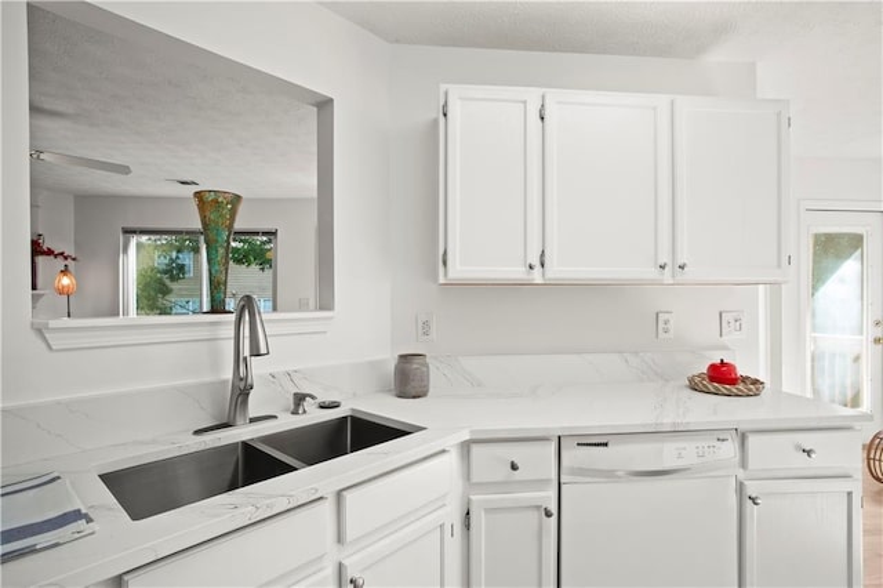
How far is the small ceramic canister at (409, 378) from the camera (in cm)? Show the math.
Edge pixels: (412, 353), (412, 398)
True size ≈ 17.6 cm
Size in the image = 398 - 353 = 45 px
Focal length ≈ 480 px
Distance = focal length × true size / size in the image = 480 × 17.6 / 45 = 187.7 cm
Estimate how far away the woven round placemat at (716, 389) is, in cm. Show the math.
Edge pixels: (686, 381), (765, 387)
True size ≈ 30.8 cm
Size in the image = √((765 - 686)² + (387 - 381)²) = 79 px
Distance = focal length × true size / size in the image = 480 × 30.8 / 79 = 187.1 cm
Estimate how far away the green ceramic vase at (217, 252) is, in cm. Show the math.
Edge pixels: (227, 191), (208, 311)
True size ≈ 39.3 cm
Size in the image = √((227 - 208)² + (311 - 191)²) = 121 px
Distance = focal length × true size / size in the image = 480 × 39.3 / 121 = 155.9 cm
